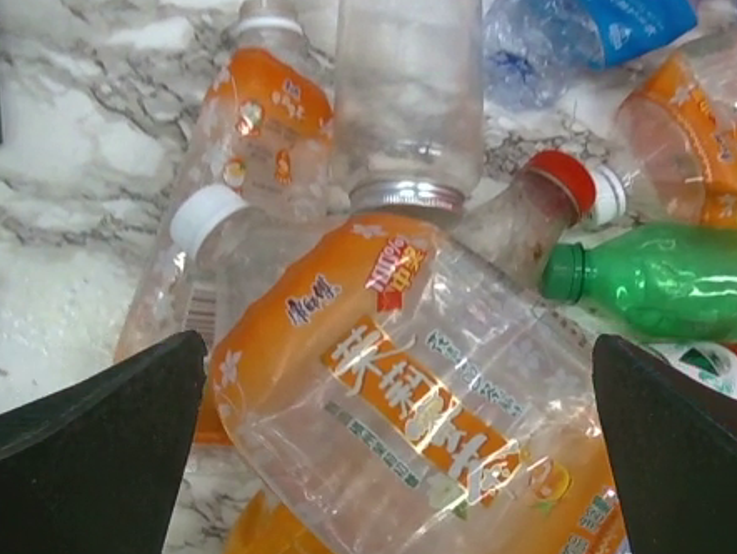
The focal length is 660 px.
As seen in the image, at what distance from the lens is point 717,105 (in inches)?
13.41

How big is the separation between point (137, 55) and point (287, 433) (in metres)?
0.226

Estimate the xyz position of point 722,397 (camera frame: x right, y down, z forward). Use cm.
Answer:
(5.7, 1.9, 10.0)

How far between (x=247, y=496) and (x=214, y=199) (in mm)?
142

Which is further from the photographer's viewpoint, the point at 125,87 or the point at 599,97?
the point at 599,97

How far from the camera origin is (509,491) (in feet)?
0.664

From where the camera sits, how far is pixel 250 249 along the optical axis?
24.5 cm

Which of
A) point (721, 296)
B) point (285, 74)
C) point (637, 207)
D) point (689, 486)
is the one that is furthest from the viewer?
point (637, 207)

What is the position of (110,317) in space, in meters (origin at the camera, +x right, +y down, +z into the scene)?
(-0.118, 0.019, 0.311)

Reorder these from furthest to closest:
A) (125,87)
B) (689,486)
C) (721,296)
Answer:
(125,87), (721,296), (689,486)

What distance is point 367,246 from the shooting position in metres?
0.221

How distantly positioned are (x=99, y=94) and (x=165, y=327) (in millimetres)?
129

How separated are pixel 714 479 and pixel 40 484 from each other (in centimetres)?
9.0

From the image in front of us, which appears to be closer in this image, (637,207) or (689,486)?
(689,486)

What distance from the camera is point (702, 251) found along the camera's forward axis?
315mm

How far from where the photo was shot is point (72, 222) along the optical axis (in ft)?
1.037

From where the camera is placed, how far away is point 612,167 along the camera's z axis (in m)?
0.370

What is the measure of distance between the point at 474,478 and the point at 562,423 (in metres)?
0.035

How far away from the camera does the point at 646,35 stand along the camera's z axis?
33.6 cm

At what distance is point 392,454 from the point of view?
20.5cm

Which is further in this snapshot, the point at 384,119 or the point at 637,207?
the point at 637,207

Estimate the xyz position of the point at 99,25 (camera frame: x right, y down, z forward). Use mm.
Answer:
(-134, -126, 336)

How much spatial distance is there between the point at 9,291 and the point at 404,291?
19.3 cm
